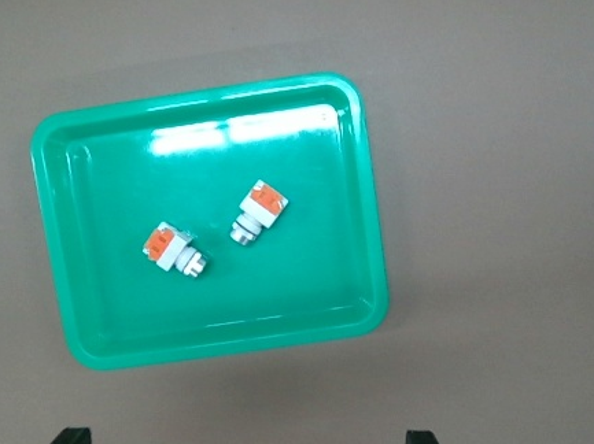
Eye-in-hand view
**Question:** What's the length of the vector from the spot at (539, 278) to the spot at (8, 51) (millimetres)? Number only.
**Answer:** 601

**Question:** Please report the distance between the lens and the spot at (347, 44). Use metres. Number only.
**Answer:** 0.546

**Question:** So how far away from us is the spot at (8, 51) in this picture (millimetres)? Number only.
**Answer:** 542

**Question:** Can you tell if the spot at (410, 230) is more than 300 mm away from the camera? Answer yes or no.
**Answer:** Yes

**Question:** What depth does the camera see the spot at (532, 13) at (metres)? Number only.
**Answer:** 0.547

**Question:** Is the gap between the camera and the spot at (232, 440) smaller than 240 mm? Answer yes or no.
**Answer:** No

